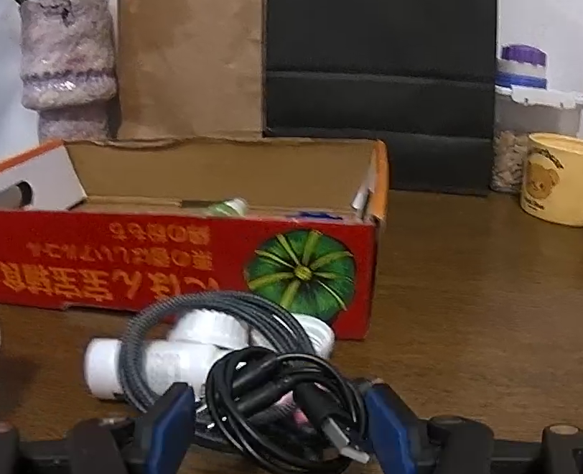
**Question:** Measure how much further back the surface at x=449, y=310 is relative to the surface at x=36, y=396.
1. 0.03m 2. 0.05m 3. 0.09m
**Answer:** 3

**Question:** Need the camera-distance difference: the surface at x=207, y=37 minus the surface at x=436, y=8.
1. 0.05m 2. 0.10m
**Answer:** 2

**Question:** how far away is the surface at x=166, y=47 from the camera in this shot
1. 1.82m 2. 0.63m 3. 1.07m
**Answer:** 2

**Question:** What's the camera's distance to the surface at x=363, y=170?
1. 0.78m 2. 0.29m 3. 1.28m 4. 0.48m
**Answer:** 4

